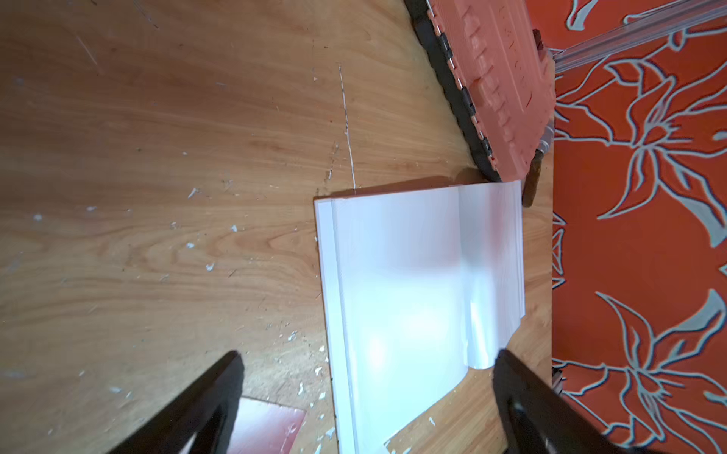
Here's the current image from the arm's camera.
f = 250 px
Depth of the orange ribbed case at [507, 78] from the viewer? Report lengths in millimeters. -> 302
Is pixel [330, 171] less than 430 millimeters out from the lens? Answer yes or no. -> Yes.
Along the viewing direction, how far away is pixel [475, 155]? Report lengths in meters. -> 0.354
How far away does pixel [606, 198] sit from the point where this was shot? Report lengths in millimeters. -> 571
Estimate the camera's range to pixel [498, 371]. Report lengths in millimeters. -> 92
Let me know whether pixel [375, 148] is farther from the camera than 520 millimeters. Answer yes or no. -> No.
